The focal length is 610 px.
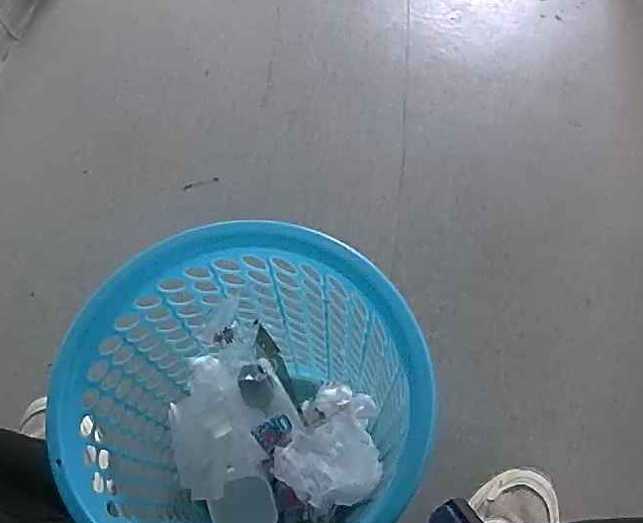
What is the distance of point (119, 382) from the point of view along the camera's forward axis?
18.29 inches

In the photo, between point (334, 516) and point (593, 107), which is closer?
point (334, 516)

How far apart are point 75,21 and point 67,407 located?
2.778 feet

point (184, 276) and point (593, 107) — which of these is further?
point (593, 107)

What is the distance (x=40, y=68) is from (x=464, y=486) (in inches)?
36.09

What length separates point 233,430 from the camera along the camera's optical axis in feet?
1.658

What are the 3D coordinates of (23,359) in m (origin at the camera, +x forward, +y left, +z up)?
(0.679, 0.367, -0.117)

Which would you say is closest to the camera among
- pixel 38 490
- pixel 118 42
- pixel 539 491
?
pixel 38 490

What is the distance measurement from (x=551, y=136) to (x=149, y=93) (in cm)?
57.6

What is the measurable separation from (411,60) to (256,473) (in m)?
0.607

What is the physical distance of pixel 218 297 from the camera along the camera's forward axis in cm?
50.1

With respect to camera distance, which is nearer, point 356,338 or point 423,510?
point 356,338

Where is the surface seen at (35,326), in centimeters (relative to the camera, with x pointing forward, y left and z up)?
(69.9, 35.7, -7.7)

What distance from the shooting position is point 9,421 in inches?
25.21

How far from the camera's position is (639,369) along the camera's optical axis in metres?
0.607

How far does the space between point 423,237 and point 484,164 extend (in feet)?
0.444

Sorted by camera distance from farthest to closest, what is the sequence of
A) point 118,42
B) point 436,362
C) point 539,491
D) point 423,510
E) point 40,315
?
point 118,42
point 40,315
point 436,362
point 423,510
point 539,491

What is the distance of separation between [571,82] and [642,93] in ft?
0.382

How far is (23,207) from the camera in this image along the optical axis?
31.21 inches

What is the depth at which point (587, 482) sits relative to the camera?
21.94 inches

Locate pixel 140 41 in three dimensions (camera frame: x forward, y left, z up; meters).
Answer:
(0.933, 0.281, 0.373)

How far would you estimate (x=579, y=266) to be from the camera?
2.198 ft

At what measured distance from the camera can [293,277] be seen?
47.5cm
